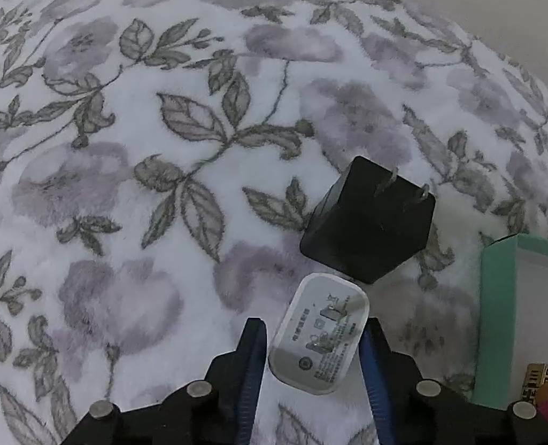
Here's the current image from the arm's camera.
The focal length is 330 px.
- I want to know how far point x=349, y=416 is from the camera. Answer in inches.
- 5.3 inches
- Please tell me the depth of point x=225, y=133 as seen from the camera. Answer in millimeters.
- 175 millimeters
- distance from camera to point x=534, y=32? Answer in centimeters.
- 22.9 centimeters
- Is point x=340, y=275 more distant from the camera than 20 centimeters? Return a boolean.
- False
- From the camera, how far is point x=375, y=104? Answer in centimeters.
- 19.4 centimeters
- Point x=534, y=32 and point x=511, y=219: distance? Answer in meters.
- 0.247 meters
